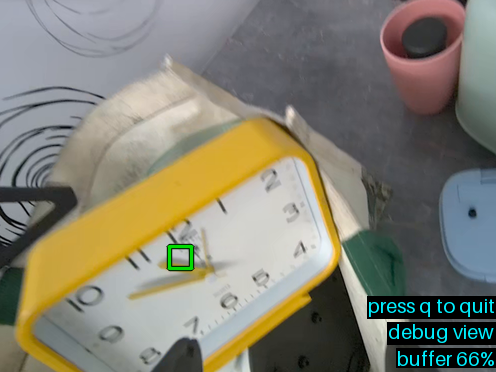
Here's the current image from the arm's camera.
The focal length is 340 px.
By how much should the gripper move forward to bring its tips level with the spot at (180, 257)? 6.0cm
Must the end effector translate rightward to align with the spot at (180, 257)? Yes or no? no
